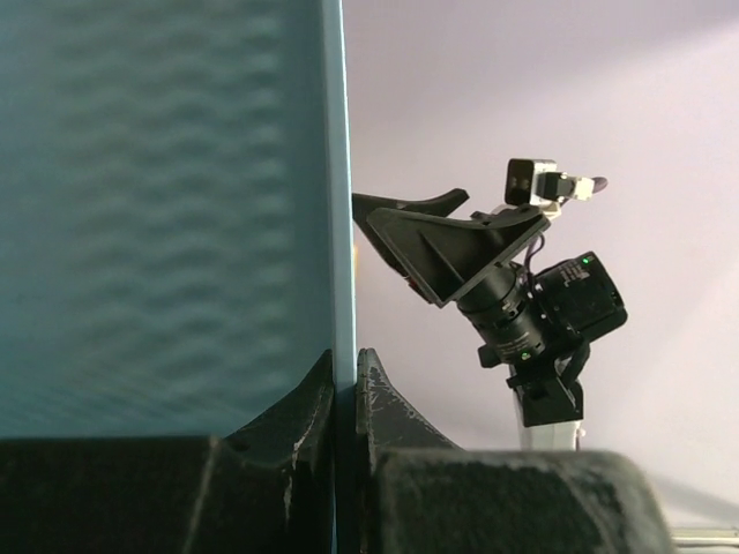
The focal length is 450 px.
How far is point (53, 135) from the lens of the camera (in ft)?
0.57

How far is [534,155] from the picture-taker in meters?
0.81

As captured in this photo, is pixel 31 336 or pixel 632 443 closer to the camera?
pixel 31 336

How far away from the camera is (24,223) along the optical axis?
0.17 meters

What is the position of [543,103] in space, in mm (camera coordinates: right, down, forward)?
(305, -323, 810)

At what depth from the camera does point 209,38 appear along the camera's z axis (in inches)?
6.95

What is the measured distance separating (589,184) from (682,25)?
2.149 feet

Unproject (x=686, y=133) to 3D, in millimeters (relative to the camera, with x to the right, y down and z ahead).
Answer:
(556, -264, 792)

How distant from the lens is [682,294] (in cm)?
80.3

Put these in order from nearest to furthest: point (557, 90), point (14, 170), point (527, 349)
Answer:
point (14, 170) < point (527, 349) < point (557, 90)

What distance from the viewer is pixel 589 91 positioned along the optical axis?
31.49 inches

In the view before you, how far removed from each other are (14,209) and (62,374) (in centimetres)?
6.8

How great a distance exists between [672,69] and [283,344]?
92.2 cm

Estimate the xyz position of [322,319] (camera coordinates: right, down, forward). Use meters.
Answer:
(-0.021, 0.015, 0.176)

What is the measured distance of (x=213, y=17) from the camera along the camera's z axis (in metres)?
0.18

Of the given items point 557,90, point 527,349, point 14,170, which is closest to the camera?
point 14,170

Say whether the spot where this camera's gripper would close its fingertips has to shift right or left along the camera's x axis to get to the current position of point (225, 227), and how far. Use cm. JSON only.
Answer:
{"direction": "left", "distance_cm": 5.1}

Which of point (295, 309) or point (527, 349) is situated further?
point (527, 349)

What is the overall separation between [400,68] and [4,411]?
808mm

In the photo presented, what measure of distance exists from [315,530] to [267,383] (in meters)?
0.12

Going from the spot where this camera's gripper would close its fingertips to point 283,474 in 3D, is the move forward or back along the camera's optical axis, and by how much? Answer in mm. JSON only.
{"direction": "back", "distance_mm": 104}

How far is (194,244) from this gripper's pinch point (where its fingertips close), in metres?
0.08

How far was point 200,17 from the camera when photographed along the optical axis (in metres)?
0.18

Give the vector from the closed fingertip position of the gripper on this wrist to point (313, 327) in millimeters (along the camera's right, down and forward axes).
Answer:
(-16, -7, 28)

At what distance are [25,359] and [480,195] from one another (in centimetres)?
75.4

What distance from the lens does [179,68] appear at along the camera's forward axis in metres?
0.18

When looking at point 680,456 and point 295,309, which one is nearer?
point 295,309
